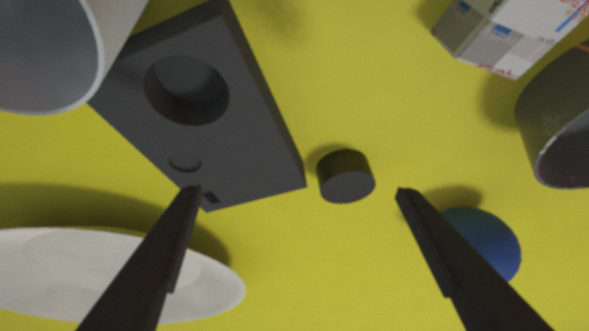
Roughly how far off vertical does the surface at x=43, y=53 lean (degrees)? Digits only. 2
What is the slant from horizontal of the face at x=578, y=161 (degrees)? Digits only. 73
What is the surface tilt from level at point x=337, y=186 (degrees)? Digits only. 0
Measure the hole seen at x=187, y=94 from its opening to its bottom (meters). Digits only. 0.02
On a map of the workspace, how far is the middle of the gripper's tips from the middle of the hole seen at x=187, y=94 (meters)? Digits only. 0.05
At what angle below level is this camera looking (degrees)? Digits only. 40
